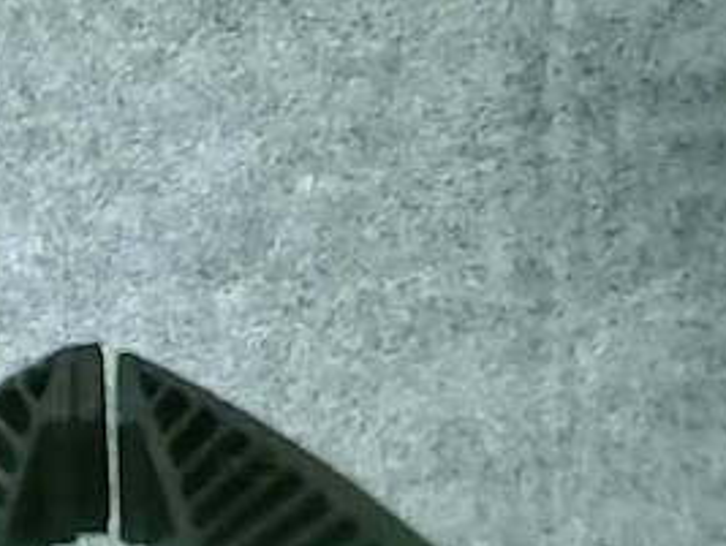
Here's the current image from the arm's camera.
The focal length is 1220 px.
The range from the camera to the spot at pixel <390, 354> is 0.24 metres.
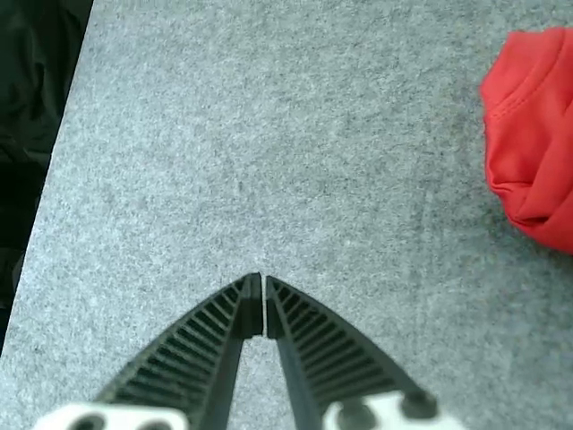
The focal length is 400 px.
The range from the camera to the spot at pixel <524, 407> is 0.21 metres.
